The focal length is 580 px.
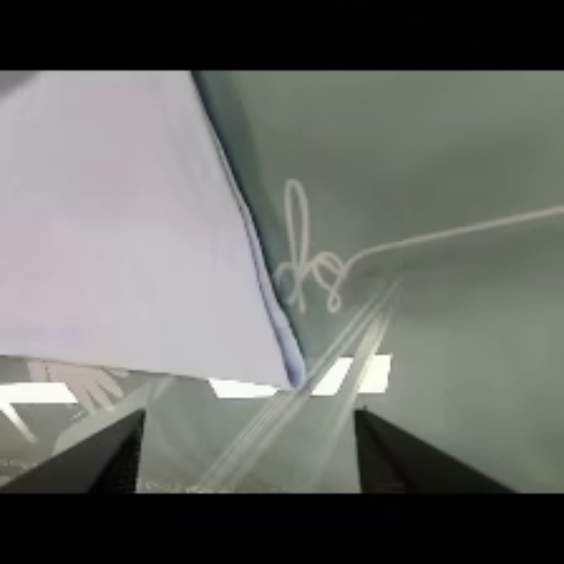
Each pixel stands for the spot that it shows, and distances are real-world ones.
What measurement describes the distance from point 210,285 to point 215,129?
6.4cm

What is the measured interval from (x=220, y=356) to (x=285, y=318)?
4.6 cm

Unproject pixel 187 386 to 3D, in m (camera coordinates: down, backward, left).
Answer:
(0.036, -0.284, 0.028)

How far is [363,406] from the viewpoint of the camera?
22.9 cm

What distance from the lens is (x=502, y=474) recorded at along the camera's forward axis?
0.209 m

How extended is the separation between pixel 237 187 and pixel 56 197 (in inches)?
3.79

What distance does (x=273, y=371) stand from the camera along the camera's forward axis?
0.243 m

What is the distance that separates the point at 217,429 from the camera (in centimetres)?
29.2

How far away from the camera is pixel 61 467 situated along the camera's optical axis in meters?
0.145

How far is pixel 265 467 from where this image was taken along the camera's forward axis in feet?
0.949

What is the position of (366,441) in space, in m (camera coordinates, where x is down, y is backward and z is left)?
(0.040, -0.181, -0.038)

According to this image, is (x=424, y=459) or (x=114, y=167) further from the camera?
(x=114, y=167)

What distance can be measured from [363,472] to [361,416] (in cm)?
1.8

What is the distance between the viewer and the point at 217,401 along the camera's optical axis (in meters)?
0.278

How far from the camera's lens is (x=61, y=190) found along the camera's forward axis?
250 mm

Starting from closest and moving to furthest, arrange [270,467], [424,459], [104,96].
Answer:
[424,459]
[104,96]
[270,467]

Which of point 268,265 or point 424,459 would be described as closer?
point 424,459

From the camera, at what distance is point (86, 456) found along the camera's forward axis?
0.497 feet

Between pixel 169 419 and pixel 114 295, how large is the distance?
0.256 feet

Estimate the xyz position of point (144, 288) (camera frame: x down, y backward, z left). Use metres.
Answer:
(-0.011, -0.257, 0.045)

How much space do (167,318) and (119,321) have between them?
33mm

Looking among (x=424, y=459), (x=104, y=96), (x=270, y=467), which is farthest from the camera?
(x=270, y=467)
